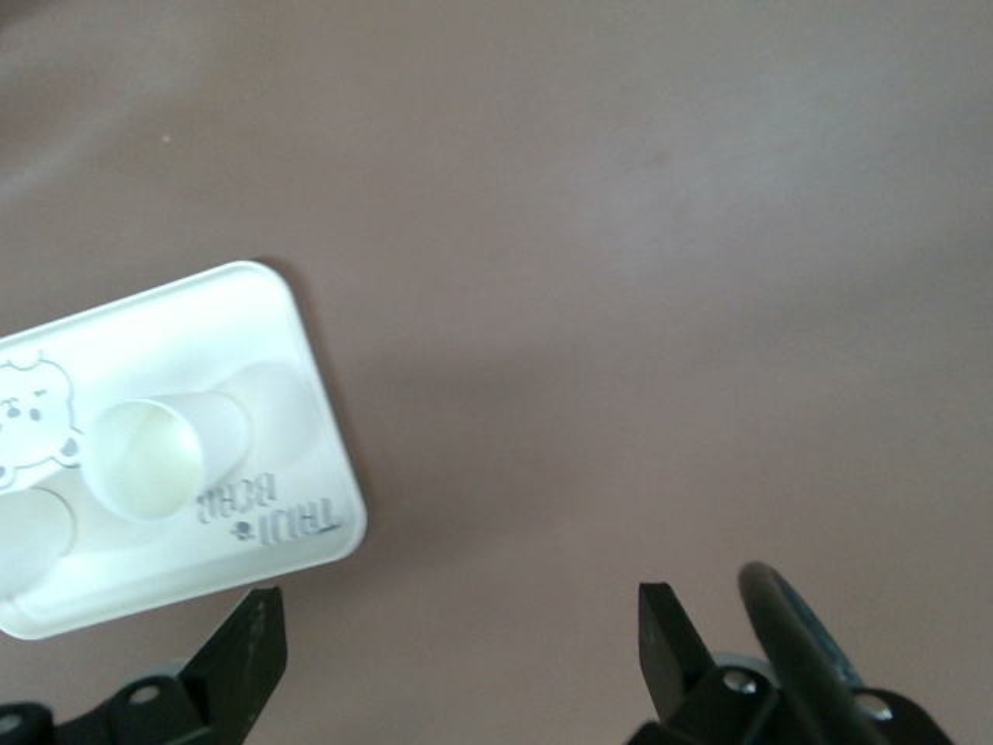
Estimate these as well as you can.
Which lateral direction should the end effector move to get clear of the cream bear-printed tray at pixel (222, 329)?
right

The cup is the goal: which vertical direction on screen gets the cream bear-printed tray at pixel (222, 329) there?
down

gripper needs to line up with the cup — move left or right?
left

